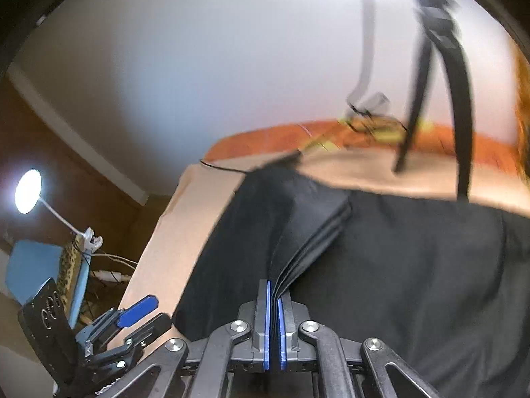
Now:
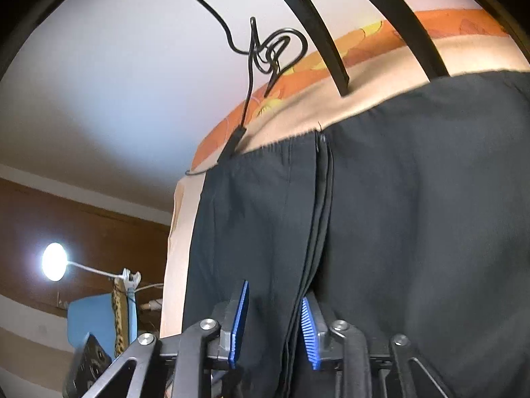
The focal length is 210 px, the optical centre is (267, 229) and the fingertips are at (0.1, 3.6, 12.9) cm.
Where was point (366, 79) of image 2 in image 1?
[414, 169]
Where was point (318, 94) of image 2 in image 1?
[376, 161]
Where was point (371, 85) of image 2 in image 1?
[418, 176]
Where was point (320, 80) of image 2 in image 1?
[379, 149]
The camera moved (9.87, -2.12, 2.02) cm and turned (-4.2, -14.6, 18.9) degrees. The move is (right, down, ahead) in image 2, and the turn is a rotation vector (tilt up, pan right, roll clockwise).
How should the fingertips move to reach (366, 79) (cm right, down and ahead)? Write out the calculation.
Same point in image 1: (414, 169)
Lens distortion: too large to triangulate
Estimated depth ~ 11.5 cm
Right of the camera ~ 7.5 cm
Down from the camera ~ -11.4 cm
Offset = (right, down, depth) - fingertips = (7.5, -11.4, 11.5) - (0.1, 3.6, 12.9) = (7.4, -15.0, -1.4) cm
Would closing now pinch that exact spot? no
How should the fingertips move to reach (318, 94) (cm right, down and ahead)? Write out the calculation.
Same point in image 1: (376, 161)
Lens distortion: too large to triangulate
Estimated depth ~ 15.6 cm
Right of the camera ~ 4.5 cm
Down from the camera ~ -12.1 cm
Offset = (right, down, depth) - fingertips = (4.5, -12.1, 15.6) - (0.1, 3.6, 12.9) = (4.4, -15.7, 2.7) cm
Would closing now pinch that exact spot? no
